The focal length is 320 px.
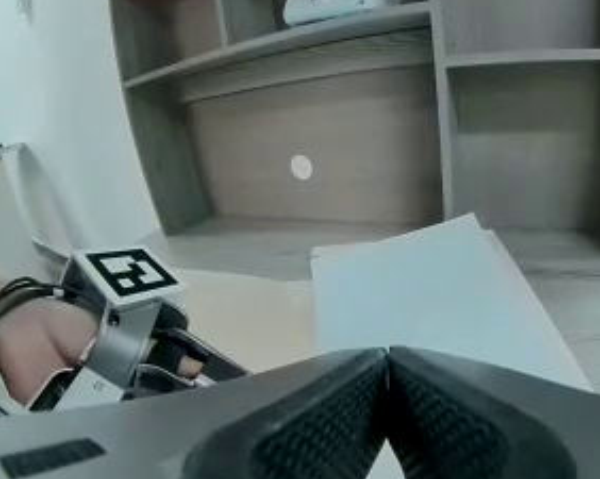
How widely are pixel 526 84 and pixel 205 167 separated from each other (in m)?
0.70

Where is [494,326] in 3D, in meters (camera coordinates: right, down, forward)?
(0.162, 0.081, 0.240)

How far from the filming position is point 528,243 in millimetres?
407

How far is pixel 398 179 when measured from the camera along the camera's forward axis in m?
0.53

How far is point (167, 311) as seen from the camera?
0.22 metres

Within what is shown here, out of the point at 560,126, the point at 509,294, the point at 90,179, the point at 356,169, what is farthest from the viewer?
the point at 90,179

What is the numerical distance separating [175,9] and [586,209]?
0.91 metres

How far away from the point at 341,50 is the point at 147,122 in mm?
452

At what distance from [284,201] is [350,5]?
428 millimetres

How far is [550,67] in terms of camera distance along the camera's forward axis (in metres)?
0.32

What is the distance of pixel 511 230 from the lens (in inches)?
17.75

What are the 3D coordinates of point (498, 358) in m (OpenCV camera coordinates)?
(0.148, 0.098, 0.213)

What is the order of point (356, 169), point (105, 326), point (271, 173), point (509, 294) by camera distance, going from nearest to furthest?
point (105, 326)
point (509, 294)
point (356, 169)
point (271, 173)

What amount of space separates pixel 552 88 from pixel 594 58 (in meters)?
0.14

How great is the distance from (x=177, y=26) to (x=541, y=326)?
2.745 ft

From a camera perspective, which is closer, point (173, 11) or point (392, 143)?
point (392, 143)

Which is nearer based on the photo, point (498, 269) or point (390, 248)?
point (498, 269)

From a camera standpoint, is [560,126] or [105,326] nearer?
[105,326]

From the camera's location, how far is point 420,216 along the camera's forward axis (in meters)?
0.55

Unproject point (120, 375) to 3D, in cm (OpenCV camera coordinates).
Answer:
(-10.3, 7.7, 17.6)

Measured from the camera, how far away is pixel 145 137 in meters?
0.68

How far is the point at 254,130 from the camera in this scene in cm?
64.9

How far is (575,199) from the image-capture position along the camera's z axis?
378 millimetres
